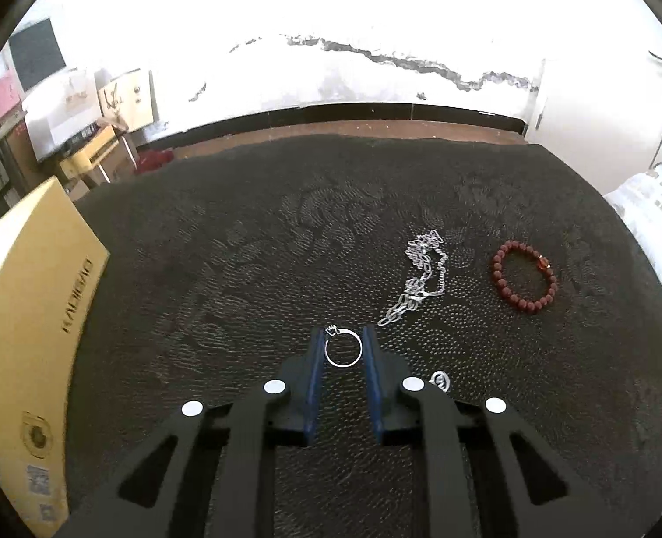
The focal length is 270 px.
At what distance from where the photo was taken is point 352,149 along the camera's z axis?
0.288 metres

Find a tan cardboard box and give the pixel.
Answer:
(36, 316)

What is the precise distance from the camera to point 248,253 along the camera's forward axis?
20.3 cm

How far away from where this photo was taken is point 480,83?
1.107 metres

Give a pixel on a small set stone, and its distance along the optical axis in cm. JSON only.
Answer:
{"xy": [343, 348], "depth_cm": 15.5}

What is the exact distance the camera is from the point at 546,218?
0.700ft

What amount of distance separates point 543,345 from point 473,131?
1.592 m

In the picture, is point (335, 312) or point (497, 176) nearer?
point (335, 312)

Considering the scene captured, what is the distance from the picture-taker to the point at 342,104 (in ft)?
4.123

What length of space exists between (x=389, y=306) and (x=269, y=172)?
191 millimetres

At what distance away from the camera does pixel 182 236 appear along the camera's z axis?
0.221 meters

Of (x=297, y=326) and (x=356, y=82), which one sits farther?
(x=356, y=82)

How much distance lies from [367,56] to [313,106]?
407mm

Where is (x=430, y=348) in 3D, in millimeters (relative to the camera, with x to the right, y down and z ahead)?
(60, 48, 150)

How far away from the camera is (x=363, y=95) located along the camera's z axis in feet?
4.024

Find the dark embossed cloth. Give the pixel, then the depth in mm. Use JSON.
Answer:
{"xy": [260, 264], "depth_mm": 196}

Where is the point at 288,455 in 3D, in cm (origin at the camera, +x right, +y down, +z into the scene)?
(-2.4, 10.0, 11.8)

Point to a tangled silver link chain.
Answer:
[422,281]

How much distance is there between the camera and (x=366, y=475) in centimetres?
11.0

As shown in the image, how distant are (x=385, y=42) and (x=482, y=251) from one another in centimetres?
138.2

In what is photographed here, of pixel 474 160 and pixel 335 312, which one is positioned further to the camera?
pixel 474 160
